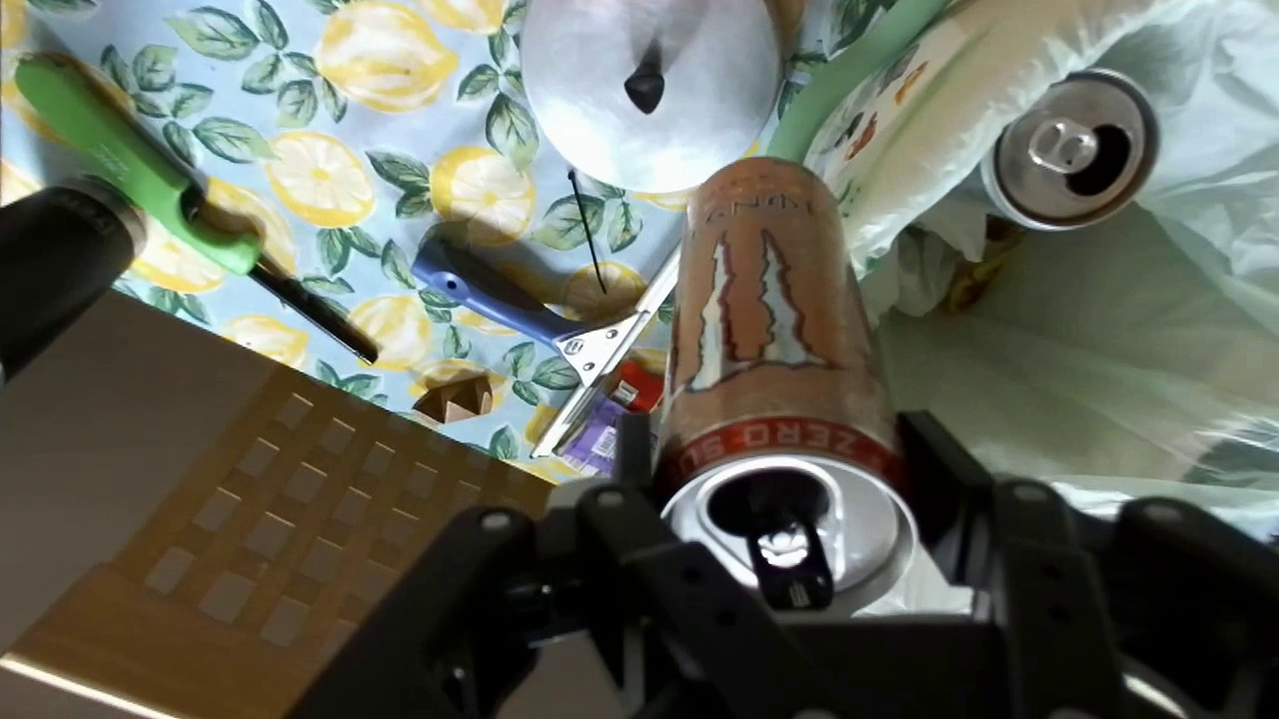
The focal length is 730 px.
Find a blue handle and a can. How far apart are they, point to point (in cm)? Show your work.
Blue handle: at (451, 271), depth ≈ 52.3 cm
Can: at (779, 477), depth ≈ 14.3 cm
Difference across the image ≈ 18.7 cm
Depth difference = 52.3 - 14.3 = 38.0 cm
Distance = √(difference across the image² + depth difference²) = √(18.7² + 38.0²) = 42.4 cm
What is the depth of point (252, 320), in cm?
60.4
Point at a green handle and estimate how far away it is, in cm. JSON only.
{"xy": [60, 93], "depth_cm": 47.1}
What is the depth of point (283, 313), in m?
0.597
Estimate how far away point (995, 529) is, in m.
0.112
